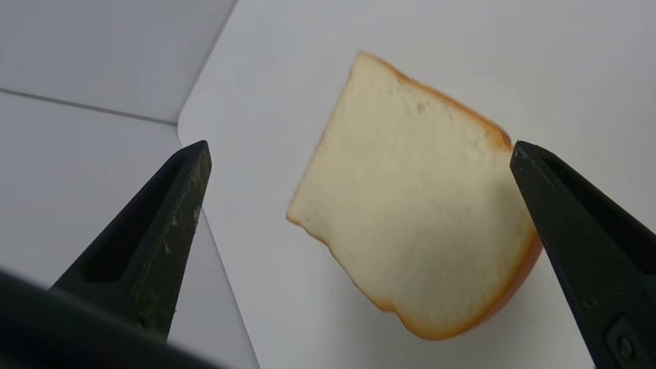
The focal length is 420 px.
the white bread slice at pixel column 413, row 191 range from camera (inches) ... 7.8
